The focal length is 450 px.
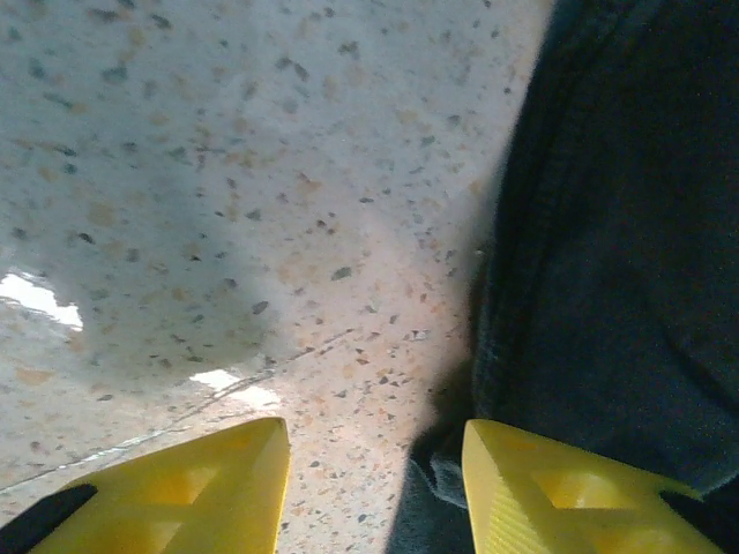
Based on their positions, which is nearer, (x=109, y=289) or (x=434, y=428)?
(x=109, y=289)

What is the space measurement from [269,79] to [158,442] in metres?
0.082

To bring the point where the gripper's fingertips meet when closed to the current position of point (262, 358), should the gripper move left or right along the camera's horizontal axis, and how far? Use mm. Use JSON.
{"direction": "left", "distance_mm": 25}

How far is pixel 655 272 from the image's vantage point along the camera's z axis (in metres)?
0.125

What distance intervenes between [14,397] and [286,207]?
0.204 feet

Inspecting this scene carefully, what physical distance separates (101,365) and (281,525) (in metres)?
0.080

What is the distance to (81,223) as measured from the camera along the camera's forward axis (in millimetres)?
73

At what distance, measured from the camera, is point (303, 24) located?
0.235ft

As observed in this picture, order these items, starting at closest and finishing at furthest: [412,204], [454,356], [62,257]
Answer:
1. [62,257]
2. [412,204]
3. [454,356]

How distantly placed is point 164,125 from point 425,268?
0.204 feet

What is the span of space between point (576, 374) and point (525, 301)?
0.110 ft

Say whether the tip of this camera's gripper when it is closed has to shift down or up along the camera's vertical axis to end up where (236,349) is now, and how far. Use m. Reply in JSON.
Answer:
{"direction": "up", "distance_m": 0.019}

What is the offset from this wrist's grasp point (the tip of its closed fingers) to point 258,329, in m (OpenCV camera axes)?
(-0.025, -0.023, 0.004)

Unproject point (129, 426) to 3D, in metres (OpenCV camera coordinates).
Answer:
(-0.052, 0.032, 0.096)

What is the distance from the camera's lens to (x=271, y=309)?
0.314 ft

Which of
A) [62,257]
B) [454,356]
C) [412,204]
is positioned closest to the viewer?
[62,257]

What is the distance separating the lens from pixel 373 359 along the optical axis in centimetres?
11.5

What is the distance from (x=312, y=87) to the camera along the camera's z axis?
0.077m

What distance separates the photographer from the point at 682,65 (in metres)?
0.102

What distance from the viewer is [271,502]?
0.083 meters

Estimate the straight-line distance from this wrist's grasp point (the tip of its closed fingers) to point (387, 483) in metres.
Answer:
0.062

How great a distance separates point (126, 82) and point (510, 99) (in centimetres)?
7.1

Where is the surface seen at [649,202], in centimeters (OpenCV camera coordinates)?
(7.3, -1.9, 11.6)

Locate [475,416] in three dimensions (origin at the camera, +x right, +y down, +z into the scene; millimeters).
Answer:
(35, 46, 146)

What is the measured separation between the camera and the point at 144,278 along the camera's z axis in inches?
3.22

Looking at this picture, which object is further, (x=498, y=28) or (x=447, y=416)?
(x=447, y=416)
